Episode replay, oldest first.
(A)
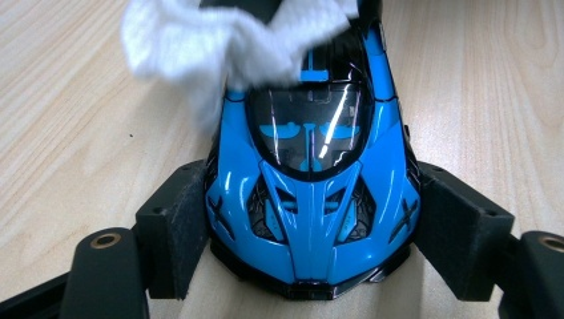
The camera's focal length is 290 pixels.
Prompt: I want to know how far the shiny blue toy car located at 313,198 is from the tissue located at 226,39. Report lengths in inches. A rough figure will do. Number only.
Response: 2

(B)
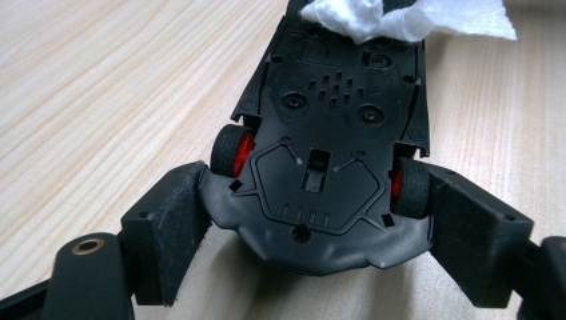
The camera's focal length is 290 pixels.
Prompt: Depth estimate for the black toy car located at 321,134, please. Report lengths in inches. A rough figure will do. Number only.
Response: 3

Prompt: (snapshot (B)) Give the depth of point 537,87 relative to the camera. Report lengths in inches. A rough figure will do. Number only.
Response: 6

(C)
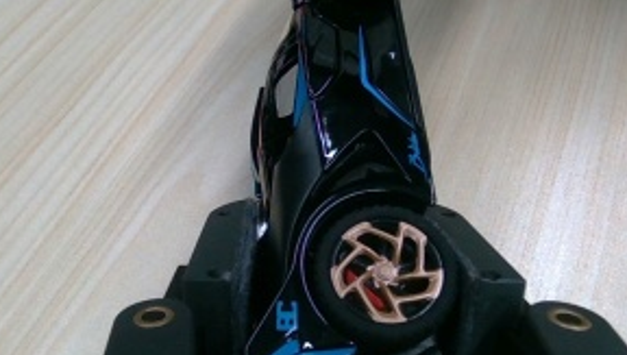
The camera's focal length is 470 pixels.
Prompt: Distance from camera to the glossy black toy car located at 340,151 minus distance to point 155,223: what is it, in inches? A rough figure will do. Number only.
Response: -3

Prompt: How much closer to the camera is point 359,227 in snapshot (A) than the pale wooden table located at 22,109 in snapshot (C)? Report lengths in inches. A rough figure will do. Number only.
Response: 4

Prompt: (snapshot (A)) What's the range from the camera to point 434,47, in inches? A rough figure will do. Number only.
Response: 6

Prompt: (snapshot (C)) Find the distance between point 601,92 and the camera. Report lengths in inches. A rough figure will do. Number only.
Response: 7

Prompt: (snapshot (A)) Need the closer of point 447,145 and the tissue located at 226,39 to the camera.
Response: tissue located at 226,39

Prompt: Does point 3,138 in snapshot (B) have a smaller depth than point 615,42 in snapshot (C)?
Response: Yes

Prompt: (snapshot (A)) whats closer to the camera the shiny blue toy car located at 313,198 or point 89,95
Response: shiny blue toy car located at 313,198

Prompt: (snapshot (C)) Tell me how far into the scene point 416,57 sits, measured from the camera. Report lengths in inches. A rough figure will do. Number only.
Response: 7

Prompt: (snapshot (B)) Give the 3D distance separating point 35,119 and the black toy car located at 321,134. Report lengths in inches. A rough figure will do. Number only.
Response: 6

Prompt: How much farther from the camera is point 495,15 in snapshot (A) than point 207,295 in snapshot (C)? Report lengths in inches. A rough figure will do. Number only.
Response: 3

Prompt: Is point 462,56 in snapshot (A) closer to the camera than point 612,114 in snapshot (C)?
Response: Yes

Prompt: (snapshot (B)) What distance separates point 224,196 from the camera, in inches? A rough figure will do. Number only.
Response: 3

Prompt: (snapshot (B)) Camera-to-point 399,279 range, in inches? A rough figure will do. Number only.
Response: 4

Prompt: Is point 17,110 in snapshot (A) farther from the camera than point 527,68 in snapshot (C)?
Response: No

